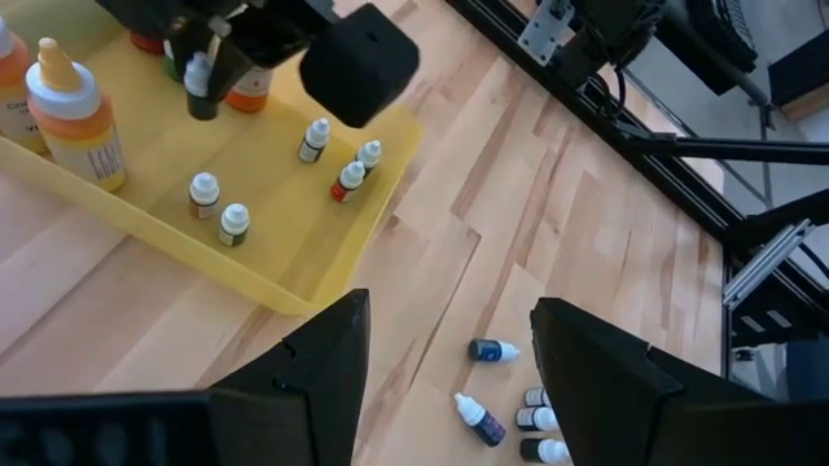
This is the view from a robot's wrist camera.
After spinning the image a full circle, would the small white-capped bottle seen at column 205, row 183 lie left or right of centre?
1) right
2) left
2
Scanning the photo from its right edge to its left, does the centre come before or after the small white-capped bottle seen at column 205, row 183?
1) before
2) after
1
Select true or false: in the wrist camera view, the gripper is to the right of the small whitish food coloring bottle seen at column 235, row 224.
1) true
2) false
1
